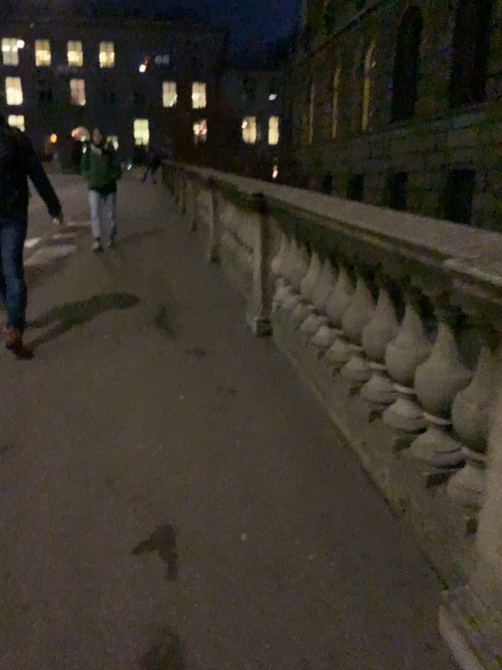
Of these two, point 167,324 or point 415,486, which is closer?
point 415,486

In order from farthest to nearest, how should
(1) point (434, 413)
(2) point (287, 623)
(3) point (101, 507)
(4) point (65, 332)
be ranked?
(4) point (65, 332), (3) point (101, 507), (1) point (434, 413), (2) point (287, 623)

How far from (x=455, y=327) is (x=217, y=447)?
4.42 feet

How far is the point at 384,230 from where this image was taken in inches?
78.0

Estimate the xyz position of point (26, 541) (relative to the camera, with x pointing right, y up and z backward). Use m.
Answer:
(-0.82, -0.79, -2.06)

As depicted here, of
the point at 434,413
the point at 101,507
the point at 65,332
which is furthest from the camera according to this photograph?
the point at 65,332

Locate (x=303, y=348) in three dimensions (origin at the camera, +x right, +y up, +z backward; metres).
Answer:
(0.32, -0.12, -3.40)

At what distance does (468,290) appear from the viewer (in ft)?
4.34

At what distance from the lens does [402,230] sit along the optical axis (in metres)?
1.84

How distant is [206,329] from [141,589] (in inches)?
108

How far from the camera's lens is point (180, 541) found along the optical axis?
202 cm

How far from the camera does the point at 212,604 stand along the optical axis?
174 centimetres

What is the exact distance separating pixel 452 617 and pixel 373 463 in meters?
0.80

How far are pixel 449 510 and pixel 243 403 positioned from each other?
1.52 metres

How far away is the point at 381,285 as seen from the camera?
239 cm

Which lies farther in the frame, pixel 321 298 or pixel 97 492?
pixel 321 298

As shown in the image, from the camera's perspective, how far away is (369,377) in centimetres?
256

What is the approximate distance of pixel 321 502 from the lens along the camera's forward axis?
220cm

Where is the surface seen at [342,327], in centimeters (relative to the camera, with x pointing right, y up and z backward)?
(47, 0, -283)

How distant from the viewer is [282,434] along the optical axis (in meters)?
2.75

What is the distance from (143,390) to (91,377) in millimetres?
444

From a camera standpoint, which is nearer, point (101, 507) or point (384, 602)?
point (384, 602)

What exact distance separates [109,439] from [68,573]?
3.05 ft
